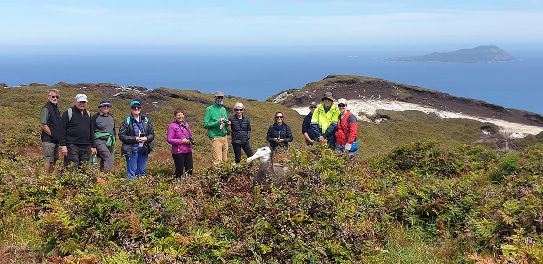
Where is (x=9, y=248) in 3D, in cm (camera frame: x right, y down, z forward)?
(-344, 153, 500)

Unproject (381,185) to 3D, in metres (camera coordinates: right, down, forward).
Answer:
(2.20, 1.07, 7.64)

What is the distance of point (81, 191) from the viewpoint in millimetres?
6223

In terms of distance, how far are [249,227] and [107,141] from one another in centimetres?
551

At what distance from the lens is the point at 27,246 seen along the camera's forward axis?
5.08 m

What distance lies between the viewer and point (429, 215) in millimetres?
5973

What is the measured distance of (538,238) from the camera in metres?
4.37

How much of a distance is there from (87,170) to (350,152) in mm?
5890

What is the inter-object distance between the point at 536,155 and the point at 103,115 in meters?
10.4

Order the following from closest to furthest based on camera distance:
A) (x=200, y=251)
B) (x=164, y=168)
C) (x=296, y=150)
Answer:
(x=200, y=251), (x=296, y=150), (x=164, y=168)

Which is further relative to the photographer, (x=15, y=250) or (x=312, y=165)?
(x=312, y=165)

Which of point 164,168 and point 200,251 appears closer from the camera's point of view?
point 200,251

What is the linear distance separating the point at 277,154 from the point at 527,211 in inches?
224

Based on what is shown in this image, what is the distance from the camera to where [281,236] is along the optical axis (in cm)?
462

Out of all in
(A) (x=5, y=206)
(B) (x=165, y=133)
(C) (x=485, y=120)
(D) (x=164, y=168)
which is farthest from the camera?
(C) (x=485, y=120)

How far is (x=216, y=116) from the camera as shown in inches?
385

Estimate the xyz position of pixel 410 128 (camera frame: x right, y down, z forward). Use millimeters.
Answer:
(11245, -317, 30797)

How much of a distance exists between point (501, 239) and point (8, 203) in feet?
23.4

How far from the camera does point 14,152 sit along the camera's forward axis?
38.5 feet

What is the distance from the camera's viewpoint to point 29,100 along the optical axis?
24.4m

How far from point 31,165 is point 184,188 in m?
5.23

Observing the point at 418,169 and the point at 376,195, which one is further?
the point at 418,169

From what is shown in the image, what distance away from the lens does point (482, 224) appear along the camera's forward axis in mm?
4914
